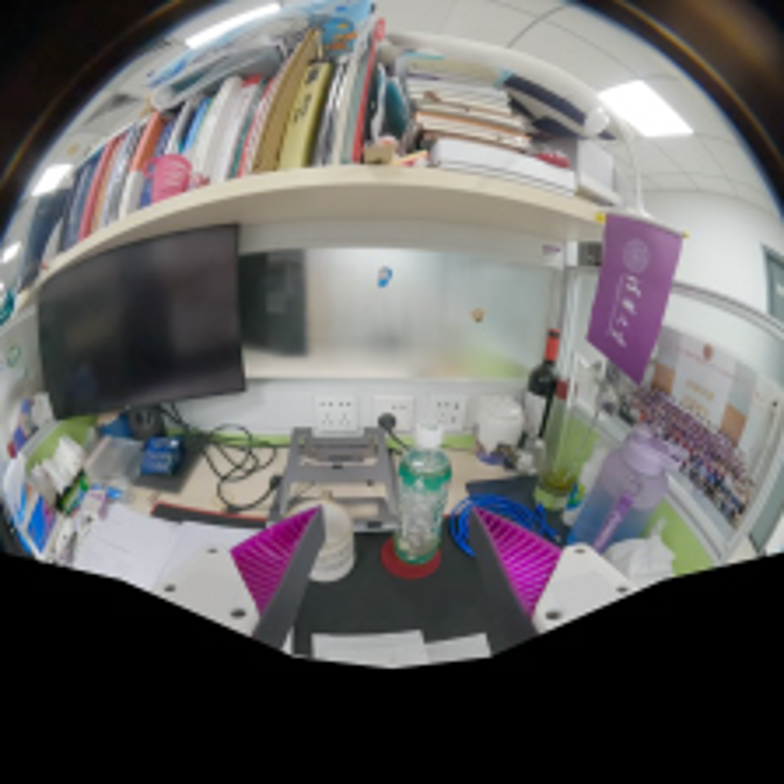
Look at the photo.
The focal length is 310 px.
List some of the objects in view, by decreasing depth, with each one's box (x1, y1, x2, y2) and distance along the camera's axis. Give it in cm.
dark wine bottle: [525, 329, 560, 441], 55.6 cm
blue coiled cable: [448, 494, 560, 556], 47.3 cm
red round coaster: [382, 539, 441, 581], 36.5 cm
clear green plastic bottle: [392, 424, 452, 564], 30.8 cm
purple water bottle: [570, 427, 679, 553], 26.5 cm
book: [430, 140, 578, 196], 25.2 cm

